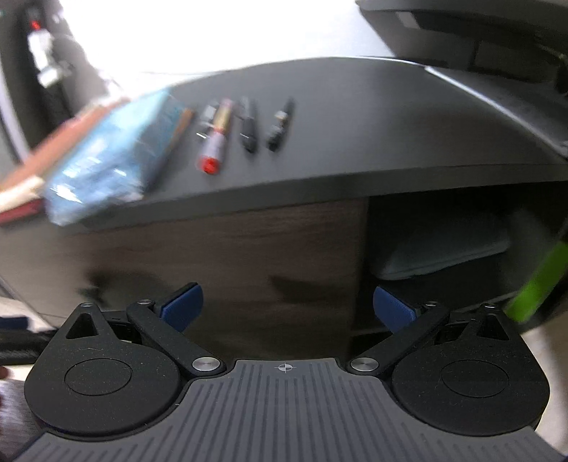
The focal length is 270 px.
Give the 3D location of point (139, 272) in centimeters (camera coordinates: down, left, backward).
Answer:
(3.8, 13.3, -21.9)

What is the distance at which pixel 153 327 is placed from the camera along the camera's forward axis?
72 mm

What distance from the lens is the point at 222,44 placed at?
18.25 inches

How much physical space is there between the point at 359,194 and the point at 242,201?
72mm

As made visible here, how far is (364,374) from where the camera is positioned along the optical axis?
5.4cm

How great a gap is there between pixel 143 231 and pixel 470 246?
0.441 meters

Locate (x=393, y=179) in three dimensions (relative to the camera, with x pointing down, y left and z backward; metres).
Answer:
(-0.031, -0.066, -0.150)

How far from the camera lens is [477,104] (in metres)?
0.226

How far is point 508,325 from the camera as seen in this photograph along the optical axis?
0.063m

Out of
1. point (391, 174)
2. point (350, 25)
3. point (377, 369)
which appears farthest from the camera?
point (350, 25)

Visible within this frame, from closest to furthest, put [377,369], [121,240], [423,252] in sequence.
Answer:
1. [377,369]
2. [121,240]
3. [423,252]

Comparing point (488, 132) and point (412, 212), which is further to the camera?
point (412, 212)

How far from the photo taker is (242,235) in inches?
7.36

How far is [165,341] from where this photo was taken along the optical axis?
6.6 cm

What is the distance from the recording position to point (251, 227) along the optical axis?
0.595 feet

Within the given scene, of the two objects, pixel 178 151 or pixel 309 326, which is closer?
pixel 178 151

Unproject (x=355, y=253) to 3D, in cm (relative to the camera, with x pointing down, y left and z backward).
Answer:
(1.8, -5.5, -20.4)

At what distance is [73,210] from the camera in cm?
15.1

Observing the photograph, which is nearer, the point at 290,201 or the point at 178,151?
the point at 290,201

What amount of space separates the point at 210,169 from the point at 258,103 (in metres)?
0.140

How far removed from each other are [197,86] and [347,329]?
466 mm

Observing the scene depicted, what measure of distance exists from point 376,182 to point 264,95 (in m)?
0.207

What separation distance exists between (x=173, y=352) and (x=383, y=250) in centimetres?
36.8
